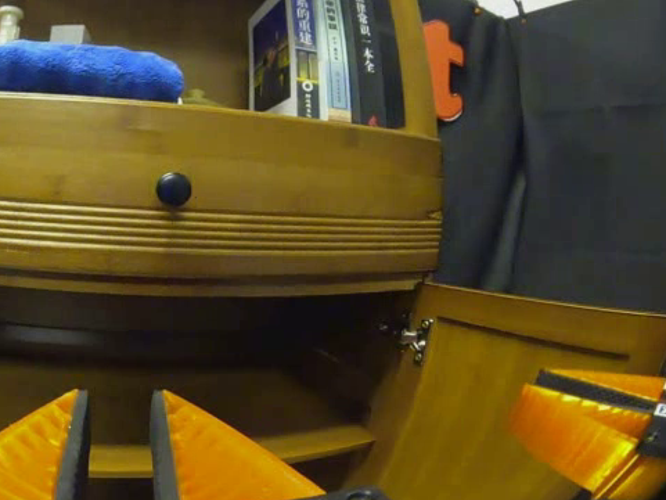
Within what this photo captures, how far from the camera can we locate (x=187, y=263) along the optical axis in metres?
0.298

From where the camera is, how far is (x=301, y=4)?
0.478 m

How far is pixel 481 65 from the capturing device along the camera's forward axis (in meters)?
0.835

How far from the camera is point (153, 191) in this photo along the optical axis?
0.279 m

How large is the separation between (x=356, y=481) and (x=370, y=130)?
0.423 meters

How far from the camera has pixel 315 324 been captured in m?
0.625

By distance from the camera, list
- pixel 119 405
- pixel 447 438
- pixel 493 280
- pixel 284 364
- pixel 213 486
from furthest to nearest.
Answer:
1. pixel 493 280
2. pixel 284 364
3. pixel 119 405
4. pixel 447 438
5. pixel 213 486

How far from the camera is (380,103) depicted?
0.471 metres

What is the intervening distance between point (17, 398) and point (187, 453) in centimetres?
46.0

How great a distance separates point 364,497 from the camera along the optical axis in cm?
8.7

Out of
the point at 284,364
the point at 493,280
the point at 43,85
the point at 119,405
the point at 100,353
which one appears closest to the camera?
the point at 43,85

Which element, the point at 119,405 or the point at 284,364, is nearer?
the point at 119,405

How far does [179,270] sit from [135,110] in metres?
0.133

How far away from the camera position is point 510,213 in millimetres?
897

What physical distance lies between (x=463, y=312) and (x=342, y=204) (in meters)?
0.148

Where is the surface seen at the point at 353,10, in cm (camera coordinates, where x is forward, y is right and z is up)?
(47.2, 5.4, 31.5)

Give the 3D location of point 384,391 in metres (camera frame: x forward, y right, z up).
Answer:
(0.460, 0.068, -0.168)

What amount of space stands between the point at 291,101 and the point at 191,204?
10.11 inches

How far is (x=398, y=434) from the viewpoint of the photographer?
1.388 feet

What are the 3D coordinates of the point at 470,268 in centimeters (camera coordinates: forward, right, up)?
(91.7, 29.8, -4.9)

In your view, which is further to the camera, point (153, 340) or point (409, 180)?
point (153, 340)

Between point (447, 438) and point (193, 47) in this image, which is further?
point (193, 47)

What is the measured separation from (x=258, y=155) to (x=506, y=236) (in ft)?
2.374
